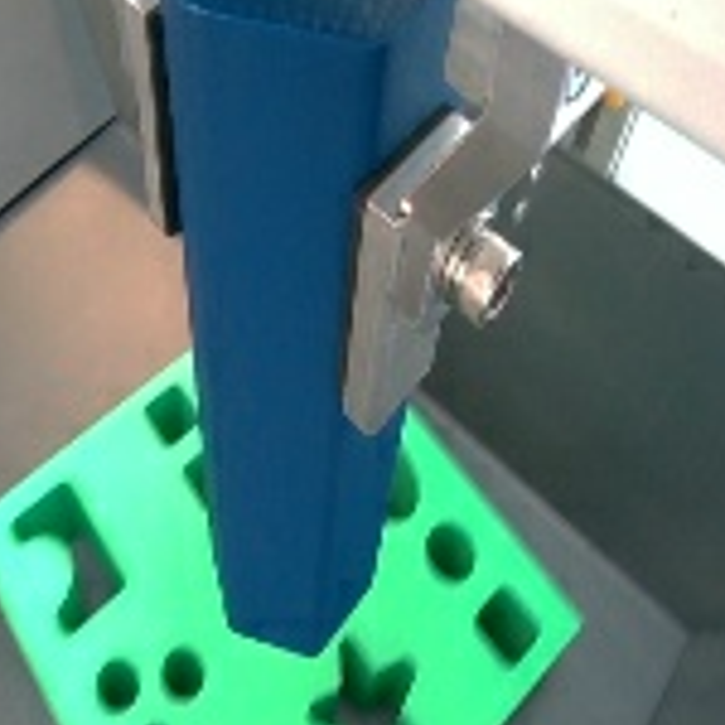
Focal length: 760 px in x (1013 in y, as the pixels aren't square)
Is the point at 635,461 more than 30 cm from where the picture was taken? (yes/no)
yes

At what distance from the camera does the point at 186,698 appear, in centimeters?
around 39 cm

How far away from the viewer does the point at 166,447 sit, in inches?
around 18 in

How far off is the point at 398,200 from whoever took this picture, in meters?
around 0.12 m

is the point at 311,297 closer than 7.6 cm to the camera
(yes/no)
no

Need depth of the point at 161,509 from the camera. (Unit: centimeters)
around 39 cm

